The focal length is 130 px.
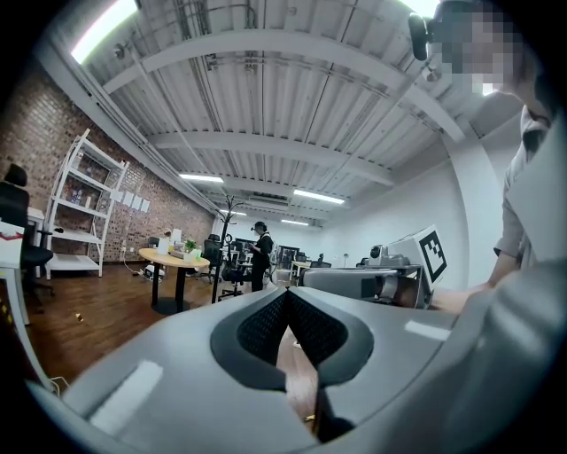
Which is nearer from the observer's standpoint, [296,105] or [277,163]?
[296,105]

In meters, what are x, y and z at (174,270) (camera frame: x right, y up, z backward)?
(-3.116, -1.331, -3.028)

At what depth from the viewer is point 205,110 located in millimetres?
1625

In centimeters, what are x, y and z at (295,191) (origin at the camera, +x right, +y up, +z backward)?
(24.3, 70.0, -297.0)

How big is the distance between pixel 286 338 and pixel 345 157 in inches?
120.25

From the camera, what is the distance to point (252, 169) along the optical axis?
340.0 cm

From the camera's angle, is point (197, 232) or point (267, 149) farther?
point (197, 232)

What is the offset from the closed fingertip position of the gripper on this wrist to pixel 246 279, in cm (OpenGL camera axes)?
(-72.3, -102.1, -225.1)

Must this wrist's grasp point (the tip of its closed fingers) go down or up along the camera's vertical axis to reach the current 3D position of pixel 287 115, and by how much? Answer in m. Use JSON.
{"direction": "up", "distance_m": 1.701}

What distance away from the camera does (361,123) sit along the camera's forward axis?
158.5 cm

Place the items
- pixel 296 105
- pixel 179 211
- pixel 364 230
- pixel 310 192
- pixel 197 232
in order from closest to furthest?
pixel 296 105
pixel 310 192
pixel 364 230
pixel 179 211
pixel 197 232

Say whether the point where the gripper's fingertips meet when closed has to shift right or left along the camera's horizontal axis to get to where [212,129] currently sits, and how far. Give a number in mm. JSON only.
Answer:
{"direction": "left", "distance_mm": 1393}

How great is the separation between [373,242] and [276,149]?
304.0cm

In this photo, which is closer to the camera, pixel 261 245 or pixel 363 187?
pixel 261 245

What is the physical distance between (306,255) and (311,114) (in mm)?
4930

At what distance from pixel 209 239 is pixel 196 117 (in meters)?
3.013

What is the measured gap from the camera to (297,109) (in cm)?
160.1

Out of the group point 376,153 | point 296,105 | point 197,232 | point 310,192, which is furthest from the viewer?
point 197,232

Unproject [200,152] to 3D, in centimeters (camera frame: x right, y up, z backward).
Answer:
(-206.5, 174.4, -275.2)

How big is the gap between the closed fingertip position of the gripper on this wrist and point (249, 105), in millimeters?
2392

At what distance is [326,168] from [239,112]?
82.82 inches

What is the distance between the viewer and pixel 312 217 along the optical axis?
5.395m

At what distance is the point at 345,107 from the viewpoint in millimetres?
1418

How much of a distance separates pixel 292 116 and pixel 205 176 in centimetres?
227.7

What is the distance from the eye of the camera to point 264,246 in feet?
7.494

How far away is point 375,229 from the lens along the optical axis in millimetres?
2957

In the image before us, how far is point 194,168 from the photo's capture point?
3514 millimetres
